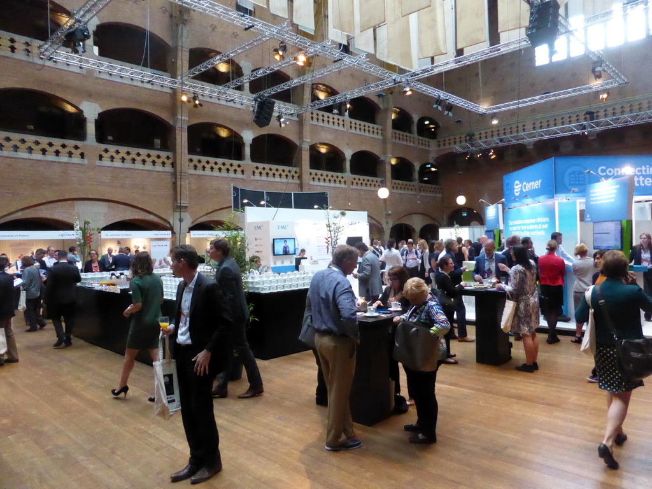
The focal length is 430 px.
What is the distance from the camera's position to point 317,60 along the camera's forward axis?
16.8m

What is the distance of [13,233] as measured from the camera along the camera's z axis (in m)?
10.6

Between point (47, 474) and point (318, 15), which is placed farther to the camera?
point (318, 15)

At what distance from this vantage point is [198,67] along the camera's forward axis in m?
12.8

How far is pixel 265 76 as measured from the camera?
17.5m

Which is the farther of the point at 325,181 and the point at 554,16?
the point at 325,181

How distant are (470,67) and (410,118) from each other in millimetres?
3519

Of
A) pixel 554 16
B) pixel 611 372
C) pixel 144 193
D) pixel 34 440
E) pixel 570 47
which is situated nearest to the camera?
pixel 611 372

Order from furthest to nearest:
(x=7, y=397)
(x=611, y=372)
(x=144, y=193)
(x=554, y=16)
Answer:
(x=144, y=193) → (x=554, y=16) → (x=7, y=397) → (x=611, y=372)

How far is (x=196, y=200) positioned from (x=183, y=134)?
7.11 ft

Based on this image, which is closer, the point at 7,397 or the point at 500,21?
the point at 7,397

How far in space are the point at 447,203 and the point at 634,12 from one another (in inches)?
567

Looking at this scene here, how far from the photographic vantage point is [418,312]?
311 cm

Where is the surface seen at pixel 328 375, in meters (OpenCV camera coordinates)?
(0.02, 0.92, 3.04)

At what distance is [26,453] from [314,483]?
7.19 ft

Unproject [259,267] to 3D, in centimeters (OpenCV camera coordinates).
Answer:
(-99, 34, 644)

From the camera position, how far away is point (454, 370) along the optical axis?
4.90 meters

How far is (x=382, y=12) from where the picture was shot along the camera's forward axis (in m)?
6.36

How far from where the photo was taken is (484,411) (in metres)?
3.70

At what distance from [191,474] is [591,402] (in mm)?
3353

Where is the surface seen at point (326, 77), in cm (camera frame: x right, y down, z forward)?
(1, -676, 1755)

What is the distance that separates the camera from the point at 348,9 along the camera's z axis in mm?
6863

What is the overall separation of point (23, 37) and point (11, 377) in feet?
32.7
